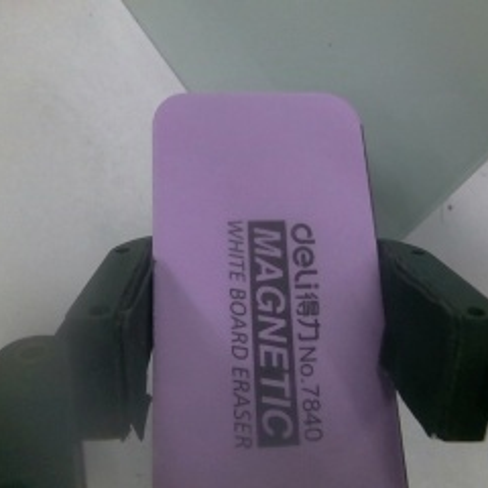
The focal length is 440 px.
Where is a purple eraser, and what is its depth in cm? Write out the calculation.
Pixel: (275, 401)
Opposite edges: (155, 290), (379, 290)
Size in the image = 379 - 155 = 224 px
Real size ~ 4.2 cm
Distance = focal length * real size / size in the image = 440 * 4.2 / 224 = 8.2 cm
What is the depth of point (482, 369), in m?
0.066
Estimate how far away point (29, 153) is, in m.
0.188
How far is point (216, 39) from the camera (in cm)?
18.4
